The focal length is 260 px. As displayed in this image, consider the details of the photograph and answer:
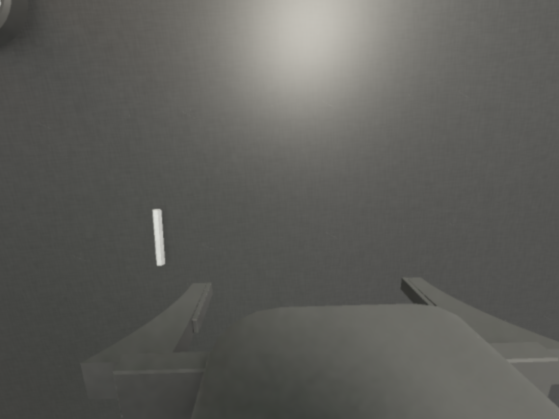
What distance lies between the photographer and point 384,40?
271mm

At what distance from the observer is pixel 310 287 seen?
0.337 meters

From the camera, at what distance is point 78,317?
322 millimetres

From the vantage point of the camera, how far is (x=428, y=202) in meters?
0.320

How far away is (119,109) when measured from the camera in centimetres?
26.6

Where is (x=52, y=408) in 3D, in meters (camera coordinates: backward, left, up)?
(-0.353, 0.316, -0.277)

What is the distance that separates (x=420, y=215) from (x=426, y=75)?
0.527 feet

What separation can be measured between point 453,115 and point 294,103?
184 mm

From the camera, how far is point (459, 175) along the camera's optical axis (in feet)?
1.032

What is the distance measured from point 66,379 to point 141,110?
14.70 inches

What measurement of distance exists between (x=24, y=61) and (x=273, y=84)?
0.252 meters

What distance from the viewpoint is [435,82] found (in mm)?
285

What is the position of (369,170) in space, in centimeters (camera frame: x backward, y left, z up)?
(-30.4, -10.6, 4.6)

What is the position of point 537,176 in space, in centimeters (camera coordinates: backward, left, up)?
(-32.3, -31.7, 4.1)

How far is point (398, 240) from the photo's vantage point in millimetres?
330

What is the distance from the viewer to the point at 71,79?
25.6 centimetres
